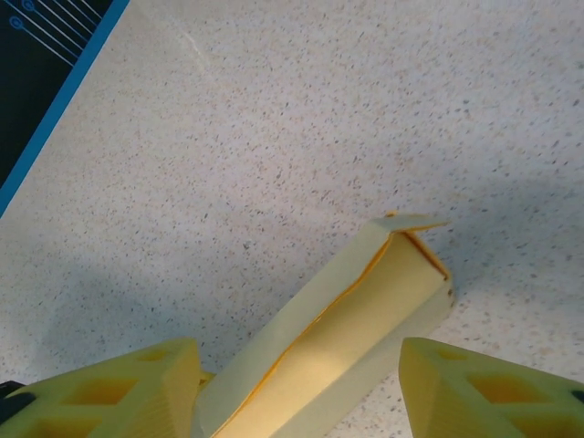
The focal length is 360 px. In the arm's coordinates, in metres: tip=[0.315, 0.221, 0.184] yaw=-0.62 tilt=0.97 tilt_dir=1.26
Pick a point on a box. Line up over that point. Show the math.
Box: pixel (356, 333)
Going straight down, the gripper lands at: (403, 377)
Error right in the image ≈ -0.001 m
Error up in the image ≈ 0.014 m
Image right, in the arm's axes = (cos(yaw), sin(yaw)) = (cos(-0.62), sin(-0.62)) = (0.814, -0.581)
Image up, in the arm's axes = (-sin(yaw), cos(yaw)) = (0.581, 0.814)
Move = error right × image right + error up × image up = -0.001 × (0.814, -0.581) + 0.014 × (0.581, 0.814) = (0.007, 0.012) m
New position = tip + move = (0.315, 0.221) + (0.007, 0.012) = (0.322, 0.233) m
Length of the move = √(0.007² + 0.012²) = 0.014 m
Lined up before the move (within 0.02 m)? 0.014 < 0.02, so yes
